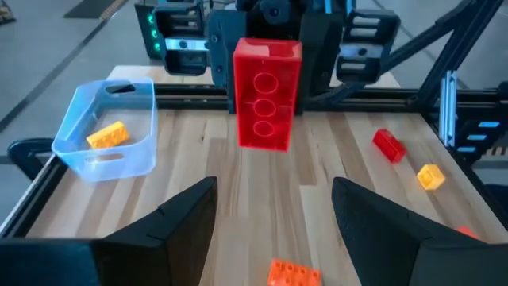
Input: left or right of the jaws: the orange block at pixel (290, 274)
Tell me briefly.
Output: Going by the photo, right.
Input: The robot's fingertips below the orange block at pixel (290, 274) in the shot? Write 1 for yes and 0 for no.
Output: 0.
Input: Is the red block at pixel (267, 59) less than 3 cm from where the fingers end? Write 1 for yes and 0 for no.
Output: 0
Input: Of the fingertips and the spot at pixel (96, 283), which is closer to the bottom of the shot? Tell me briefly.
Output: The spot at pixel (96, 283) is nearer the bottom of the shot than the fingertips.
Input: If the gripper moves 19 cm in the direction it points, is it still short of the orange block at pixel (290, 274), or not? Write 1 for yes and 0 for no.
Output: 0
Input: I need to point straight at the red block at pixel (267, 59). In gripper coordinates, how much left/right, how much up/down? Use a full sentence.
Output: It's 0.5 cm left and 5.2 cm up in the gripper's frame.
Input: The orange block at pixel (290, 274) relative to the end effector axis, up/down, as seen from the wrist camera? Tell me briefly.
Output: The orange block at pixel (290, 274) is 20.8 cm down.
